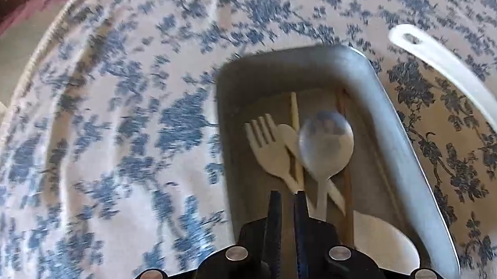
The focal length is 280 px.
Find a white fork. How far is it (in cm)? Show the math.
Pixel: (270, 151)
Opposite edges: (254, 119), (286, 186)
Apparent size = sqrt((286 - 254)^2 + (186 - 119)^2) = 74 px
Physical size ≈ 5.7 cm
Depth = focal length * physical size / apparent size = 280 * 5.7 / 74 = 21.6 cm
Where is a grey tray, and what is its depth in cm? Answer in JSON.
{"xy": [391, 189], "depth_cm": 20.8}
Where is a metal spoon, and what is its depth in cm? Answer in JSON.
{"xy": [327, 135], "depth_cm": 20.5}
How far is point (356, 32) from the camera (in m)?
0.32
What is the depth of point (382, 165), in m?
0.22
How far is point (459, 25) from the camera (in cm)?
34.5
